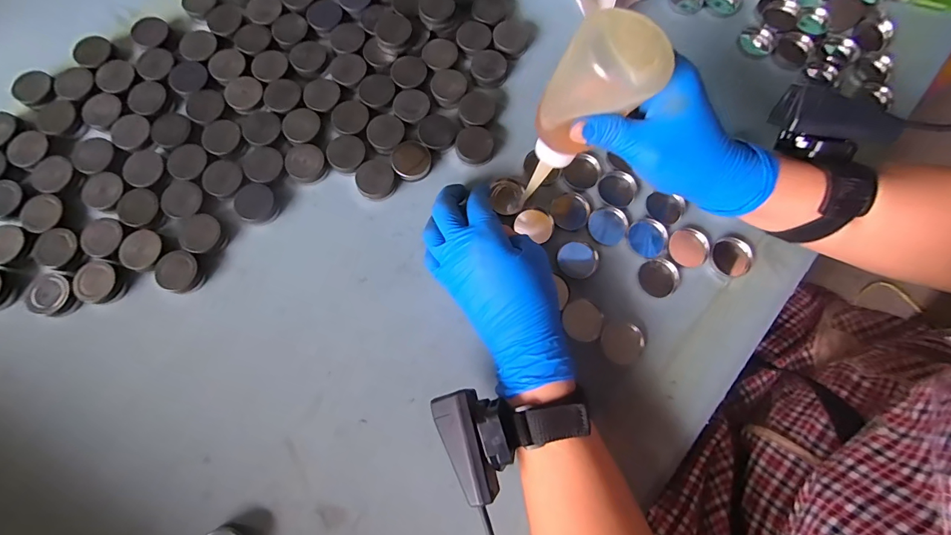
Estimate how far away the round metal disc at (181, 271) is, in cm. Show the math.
Edges: (153, 273), (202, 273)
True size ≈ 3.8 cm
Size in the image = 202 − 153 = 49 px
Focal length ≈ 410 px
Distance = focal length × true size / size in the image = 410 × 3.8 / 49 = 31.8 cm
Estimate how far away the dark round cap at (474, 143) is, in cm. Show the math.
Edges: (454, 145), (494, 145)
True size ≈ 3.6 cm
Size in the image = 494 − 454 = 40 px
Distance = focal length × true size / size in the image = 410 × 3.6 / 40 = 36.9 cm
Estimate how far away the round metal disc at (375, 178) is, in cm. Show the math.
Edges: (377, 157), (377, 200)
True size ≈ 3.7 cm
Size in the image = 200 − 157 = 43 px
Distance = focal length × true size / size in the image = 410 × 3.7 / 43 = 35.3 cm
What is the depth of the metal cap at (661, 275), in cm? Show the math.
Edges: (637, 278), (680, 278)
True size ≈ 3.6 cm
Size in the image = 680 − 637 = 43 px
Distance = focal length × true size / size in the image = 410 × 3.6 / 43 = 34.3 cm
